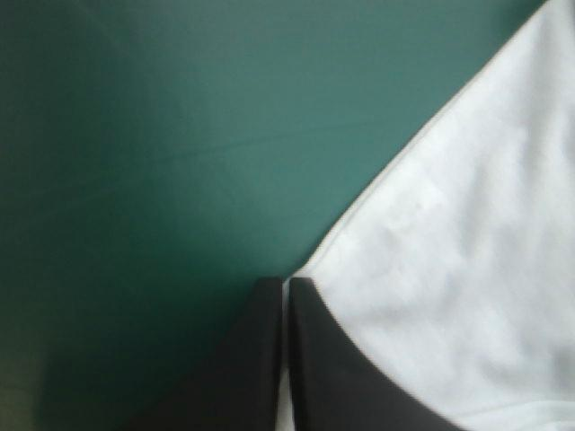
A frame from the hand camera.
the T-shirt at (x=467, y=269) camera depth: 12.9 cm
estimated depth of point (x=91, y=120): 11.9 cm
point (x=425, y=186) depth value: 13.1 cm
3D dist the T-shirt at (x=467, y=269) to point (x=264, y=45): 8.8 cm
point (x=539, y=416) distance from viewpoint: 12.7 cm
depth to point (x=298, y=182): 12.6 cm
